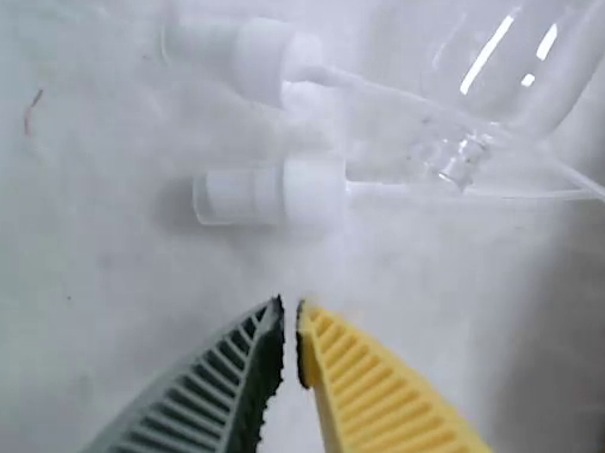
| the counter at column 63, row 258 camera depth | 0.159 meters. |
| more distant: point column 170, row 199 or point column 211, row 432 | Point column 170, row 199. |
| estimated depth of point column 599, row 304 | 0.155 meters. |
